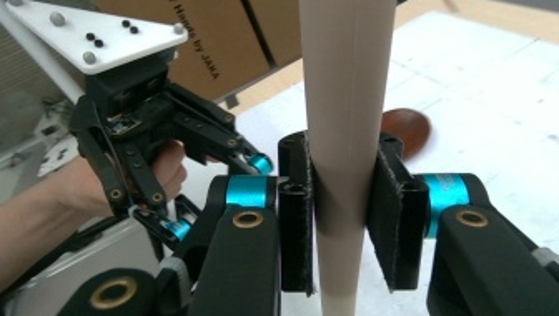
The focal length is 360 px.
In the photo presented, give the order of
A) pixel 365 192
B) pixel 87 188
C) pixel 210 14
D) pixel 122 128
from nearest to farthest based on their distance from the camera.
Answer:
pixel 365 192
pixel 122 128
pixel 87 188
pixel 210 14

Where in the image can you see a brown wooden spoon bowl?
[405, 130]

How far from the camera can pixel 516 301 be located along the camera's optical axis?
47 millimetres

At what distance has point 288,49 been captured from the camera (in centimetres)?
205.0

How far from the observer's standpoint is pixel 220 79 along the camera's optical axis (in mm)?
2022

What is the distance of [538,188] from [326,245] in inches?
10.51

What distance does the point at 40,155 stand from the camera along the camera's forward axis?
2.498 meters

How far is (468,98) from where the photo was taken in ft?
1.291

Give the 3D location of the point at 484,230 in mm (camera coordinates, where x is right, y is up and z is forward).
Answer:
(36, -13, 61)

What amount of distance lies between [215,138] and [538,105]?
0.323 metres

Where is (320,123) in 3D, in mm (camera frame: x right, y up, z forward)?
(9, 8, 79)

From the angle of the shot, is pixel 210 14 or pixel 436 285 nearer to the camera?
pixel 436 285

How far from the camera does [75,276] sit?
1.458 metres

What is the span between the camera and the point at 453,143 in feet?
1.164

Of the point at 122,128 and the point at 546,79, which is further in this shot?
the point at 546,79

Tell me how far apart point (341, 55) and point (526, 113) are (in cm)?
36.9

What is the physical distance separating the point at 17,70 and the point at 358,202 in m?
2.949

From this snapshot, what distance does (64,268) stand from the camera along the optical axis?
1.523 metres
